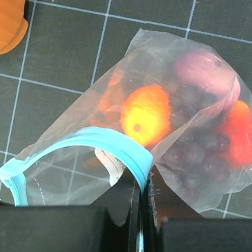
Prompt: What distance is the spot at pixel [112, 56] from the camera at, in centimetres? No need to be exact. Digits only.
Response: 37

Prompt: Kindly provide the distance between the spot at pixel [10, 8] and the spot at pixel [172, 17]. Give it in centimetres. No need to be exact. Digits only.
Response: 20

Prompt: distance camera the spot at pixel [172, 17]
Give it in centimetres. No need to be exact. Digits only.
Response: 35

Prompt: Figure out the depth difference between the spot at pixel [10, 8] and the closer spot at pixel [144, 165]
Give it in centimetres. No need to be exact. Digits only.
Response: 22

Prompt: Hey, which is nearer the camera, the spot at pixel [248, 31] or the spot at pixel [52, 49]?
Response: spot at pixel [248, 31]

Prompt: Compute the norm of the vector from the spot at pixel [52, 49] to the spot at pixel [112, 56]. Give it in centimetres. No need to be exact. Digits only.
Response: 8

Prompt: what depth is the spot at pixel [24, 18] at
Give it in centimetres. No need to be exact. Digits only.
Response: 38

